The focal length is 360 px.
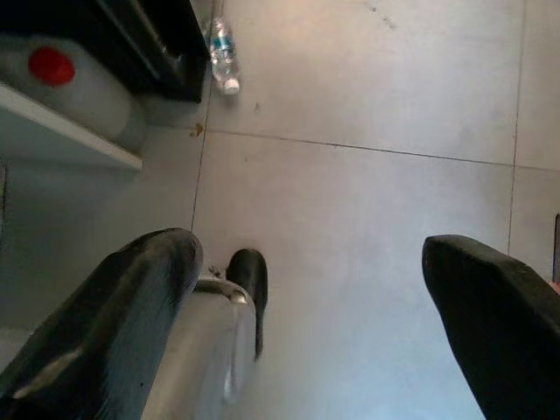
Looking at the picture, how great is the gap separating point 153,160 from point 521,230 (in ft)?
2.260

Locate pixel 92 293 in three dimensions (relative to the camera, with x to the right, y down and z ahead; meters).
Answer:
(-0.033, 0.015, 0.062)

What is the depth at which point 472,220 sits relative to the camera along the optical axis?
2.088ft

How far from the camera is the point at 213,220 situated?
2.092 ft

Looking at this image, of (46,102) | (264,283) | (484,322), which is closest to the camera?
(484,322)

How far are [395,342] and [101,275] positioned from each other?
65.7 cm

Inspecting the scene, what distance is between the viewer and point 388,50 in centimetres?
65.7

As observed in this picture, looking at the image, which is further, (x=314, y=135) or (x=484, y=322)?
(x=314, y=135)

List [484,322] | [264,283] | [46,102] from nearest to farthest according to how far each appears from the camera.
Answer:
1. [484,322]
2. [46,102]
3. [264,283]

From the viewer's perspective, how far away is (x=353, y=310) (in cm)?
63.4

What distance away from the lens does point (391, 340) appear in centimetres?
63.3

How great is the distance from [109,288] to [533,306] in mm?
76

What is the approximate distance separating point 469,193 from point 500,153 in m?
0.103

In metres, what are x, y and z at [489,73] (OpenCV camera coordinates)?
(0.399, -0.255, 0.660)

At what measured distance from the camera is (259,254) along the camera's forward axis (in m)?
0.626

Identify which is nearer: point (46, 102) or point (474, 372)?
point (474, 372)

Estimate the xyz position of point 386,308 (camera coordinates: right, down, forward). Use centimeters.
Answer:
(19.4, 18.1, 63.5)

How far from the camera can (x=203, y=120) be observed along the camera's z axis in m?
0.642

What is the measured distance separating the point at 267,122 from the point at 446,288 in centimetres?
58.6

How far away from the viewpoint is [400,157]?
0.641 metres

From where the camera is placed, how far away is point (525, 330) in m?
0.062

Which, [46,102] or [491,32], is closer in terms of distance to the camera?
[46,102]

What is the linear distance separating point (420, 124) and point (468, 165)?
11.7 cm
